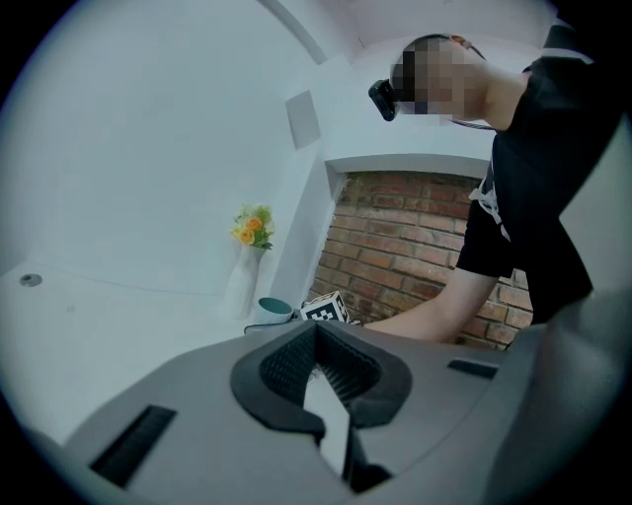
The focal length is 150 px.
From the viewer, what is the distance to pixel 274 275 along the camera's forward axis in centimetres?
50.4

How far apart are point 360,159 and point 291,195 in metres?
0.29

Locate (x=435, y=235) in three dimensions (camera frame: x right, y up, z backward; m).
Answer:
(0.390, 0.054, -0.405)

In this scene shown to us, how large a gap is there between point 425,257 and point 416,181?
28.7cm

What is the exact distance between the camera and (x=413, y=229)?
0.45 meters

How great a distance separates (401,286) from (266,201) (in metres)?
0.58

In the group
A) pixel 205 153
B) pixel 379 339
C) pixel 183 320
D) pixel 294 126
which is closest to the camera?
pixel 379 339

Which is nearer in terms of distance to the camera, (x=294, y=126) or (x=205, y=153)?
(x=205, y=153)

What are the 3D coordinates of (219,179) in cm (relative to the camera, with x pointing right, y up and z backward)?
(-31.2, 23.8, -41.0)

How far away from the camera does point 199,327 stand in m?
0.31

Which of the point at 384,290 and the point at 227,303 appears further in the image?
the point at 384,290

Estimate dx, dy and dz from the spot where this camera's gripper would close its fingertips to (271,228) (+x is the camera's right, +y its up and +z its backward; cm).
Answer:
(-13.7, 12.2, -31.0)

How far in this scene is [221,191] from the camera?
427mm

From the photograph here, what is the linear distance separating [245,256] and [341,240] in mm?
365

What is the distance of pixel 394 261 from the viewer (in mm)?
467

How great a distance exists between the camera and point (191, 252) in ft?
1.31

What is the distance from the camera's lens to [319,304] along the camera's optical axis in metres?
0.25

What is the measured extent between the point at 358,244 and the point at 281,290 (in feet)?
1.11

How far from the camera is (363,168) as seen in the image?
1.720 ft

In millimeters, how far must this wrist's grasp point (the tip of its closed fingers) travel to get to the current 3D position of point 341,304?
168

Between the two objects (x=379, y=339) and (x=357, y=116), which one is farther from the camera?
(x=357, y=116)

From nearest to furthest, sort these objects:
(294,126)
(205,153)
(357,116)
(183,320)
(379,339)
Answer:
(379,339), (183,320), (205,153), (357,116), (294,126)

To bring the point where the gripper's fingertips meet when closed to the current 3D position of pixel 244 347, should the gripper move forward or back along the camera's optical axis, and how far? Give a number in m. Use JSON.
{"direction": "back", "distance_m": 0.044}

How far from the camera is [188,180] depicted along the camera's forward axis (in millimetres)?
337

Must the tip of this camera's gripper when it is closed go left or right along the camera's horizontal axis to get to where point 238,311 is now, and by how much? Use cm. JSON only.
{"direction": "left", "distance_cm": 24.4}

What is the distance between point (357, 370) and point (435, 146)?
0.56m

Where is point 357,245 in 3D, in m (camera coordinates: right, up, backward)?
(0.161, 0.025, -0.552)
